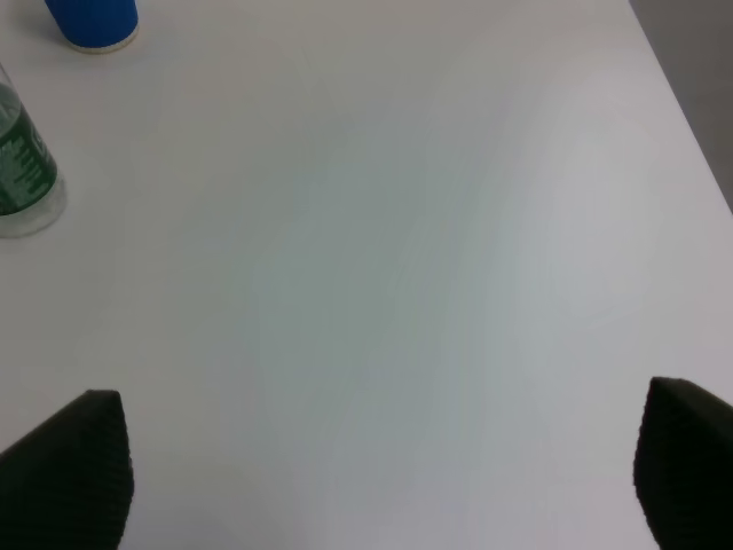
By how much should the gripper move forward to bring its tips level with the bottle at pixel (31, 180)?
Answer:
about 279 millimetres
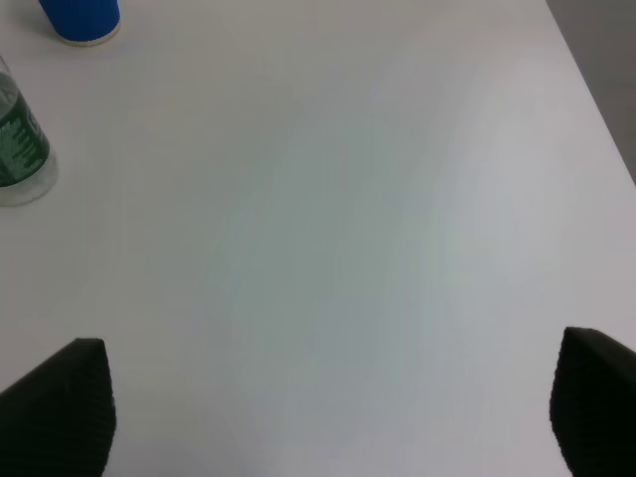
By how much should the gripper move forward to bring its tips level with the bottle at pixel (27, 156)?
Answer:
about 279 millimetres
